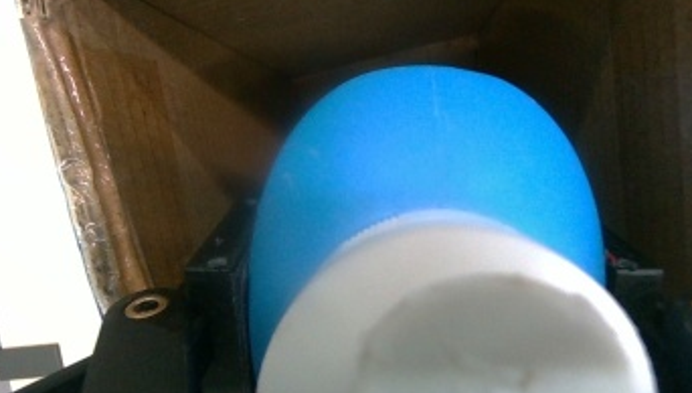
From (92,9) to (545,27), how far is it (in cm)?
10.8

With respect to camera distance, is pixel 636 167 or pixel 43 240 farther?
pixel 43 240

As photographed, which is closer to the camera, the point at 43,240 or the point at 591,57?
the point at 591,57

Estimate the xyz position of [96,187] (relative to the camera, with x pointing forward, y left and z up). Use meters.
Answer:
(0.070, 0.039, 0.001)

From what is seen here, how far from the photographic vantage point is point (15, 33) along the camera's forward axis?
0.846 feet

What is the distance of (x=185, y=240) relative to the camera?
85 millimetres

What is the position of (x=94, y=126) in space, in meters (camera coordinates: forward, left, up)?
(0.071, 0.040, 0.011)

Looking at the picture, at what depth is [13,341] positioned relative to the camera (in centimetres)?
28.7

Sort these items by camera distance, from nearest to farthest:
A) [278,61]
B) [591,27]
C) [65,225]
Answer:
[591,27]
[278,61]
[65,225]

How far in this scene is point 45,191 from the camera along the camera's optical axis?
0.880ft

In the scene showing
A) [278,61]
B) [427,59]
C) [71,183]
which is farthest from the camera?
[427,59]

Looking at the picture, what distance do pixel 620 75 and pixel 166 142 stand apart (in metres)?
0.09

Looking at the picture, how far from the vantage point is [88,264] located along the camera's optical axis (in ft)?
0.24

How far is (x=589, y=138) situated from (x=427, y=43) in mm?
122

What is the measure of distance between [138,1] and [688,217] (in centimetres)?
10.5

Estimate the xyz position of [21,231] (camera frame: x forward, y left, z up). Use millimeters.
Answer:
(275, 200, -22)

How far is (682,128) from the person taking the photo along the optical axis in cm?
6.8

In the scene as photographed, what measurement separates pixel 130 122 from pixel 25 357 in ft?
0.95

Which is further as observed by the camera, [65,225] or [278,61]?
[65,225]

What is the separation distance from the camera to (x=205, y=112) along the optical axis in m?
0.11

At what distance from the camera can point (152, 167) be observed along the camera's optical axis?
8.5cm

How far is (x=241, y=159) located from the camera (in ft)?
0.40

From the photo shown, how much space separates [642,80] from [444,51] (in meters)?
0.14
